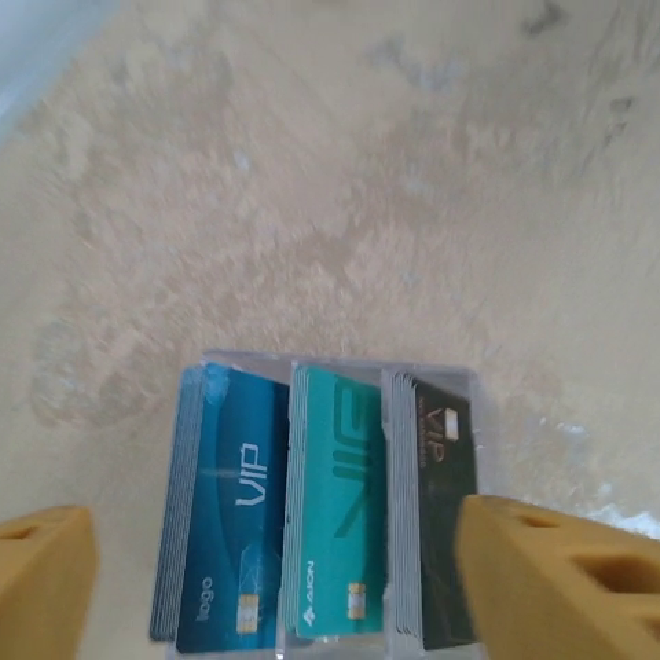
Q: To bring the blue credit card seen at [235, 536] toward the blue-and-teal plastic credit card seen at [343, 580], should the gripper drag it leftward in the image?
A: No
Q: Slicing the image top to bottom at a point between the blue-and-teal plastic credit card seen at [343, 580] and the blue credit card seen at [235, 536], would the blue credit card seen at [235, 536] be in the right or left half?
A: Left
